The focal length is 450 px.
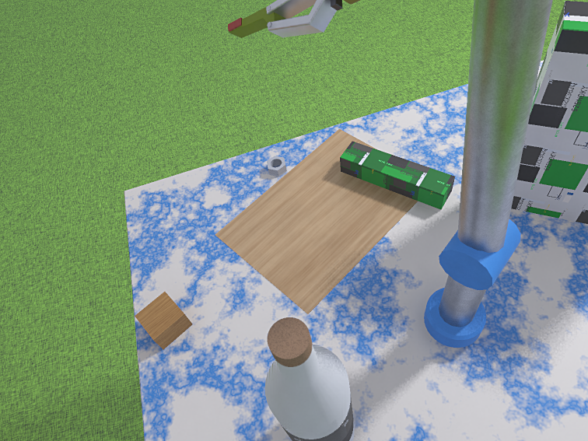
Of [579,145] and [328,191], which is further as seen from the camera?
[328,191]

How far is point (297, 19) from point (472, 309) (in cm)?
37.5

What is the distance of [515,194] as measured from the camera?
67.4cm

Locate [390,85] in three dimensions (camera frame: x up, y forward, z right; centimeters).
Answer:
(64.1, 212.1, 45.8)

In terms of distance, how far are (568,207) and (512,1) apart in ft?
1.641

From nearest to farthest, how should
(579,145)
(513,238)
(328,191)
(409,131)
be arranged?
(513,238), (579,145), (328,191), (409,131)

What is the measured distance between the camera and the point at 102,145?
2.145 metres

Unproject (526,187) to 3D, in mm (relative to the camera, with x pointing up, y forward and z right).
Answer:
(49, 654, 337)

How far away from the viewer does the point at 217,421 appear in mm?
575

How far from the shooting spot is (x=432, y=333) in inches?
23.27

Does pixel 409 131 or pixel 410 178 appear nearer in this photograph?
pixel 410 178

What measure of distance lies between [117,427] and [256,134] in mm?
1278

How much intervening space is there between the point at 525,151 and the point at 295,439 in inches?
18.35

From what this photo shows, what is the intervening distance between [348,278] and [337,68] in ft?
5.920

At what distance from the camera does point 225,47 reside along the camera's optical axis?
2497 millimetres

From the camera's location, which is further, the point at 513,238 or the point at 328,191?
the point at 328,191

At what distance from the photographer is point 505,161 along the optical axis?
13.41 inches

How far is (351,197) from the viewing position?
2.477ft

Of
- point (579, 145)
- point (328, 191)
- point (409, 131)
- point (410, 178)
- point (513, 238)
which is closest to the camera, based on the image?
point (513, 238)

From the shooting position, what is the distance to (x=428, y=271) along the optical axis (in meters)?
0.657

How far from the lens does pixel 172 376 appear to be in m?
0.616

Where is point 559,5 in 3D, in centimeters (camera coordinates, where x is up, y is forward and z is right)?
(110.3, 230.6, 136.4)

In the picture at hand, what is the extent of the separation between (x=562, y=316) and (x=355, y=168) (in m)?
0.367
